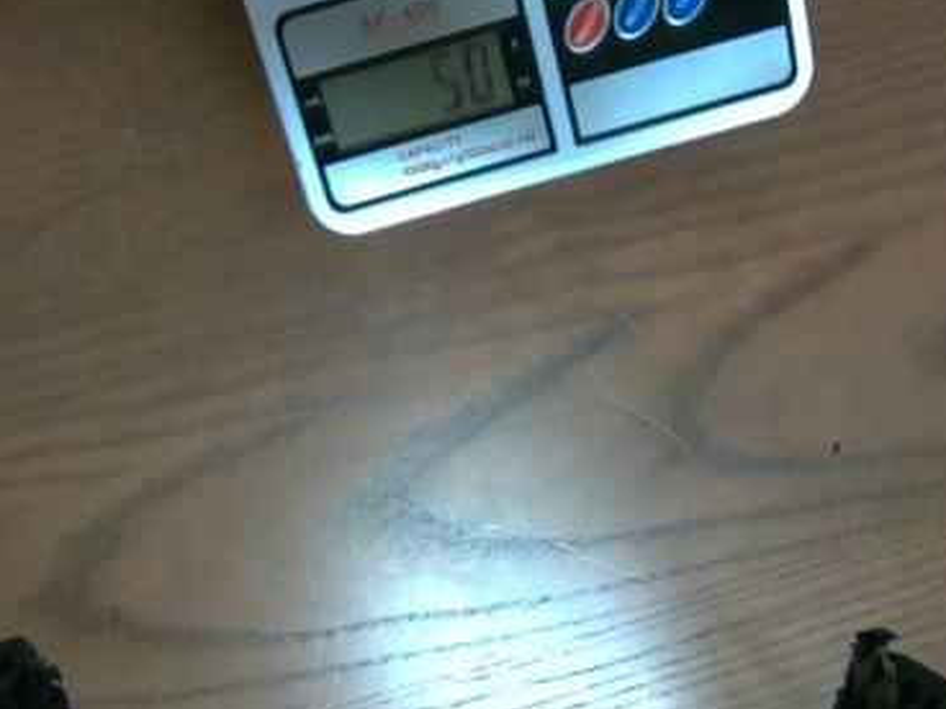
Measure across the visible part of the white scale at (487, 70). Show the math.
Real span ~ 15.2 cm
Edges: (273, 88), (805, 88)
Span in the image = 805 - 273 = 532 px
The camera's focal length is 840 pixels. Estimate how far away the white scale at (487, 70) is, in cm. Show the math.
Depth = focal length * real span / span in the image = 840 * 15.2 / 532 = 24.0 cm
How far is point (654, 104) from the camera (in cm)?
23.9
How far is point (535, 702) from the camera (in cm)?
28.5
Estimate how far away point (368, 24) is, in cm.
22.8
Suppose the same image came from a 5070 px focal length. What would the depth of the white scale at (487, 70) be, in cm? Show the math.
Depth = focal length * real span / span in the image = 5070 * 15.2 / 532 = 144.9 cm
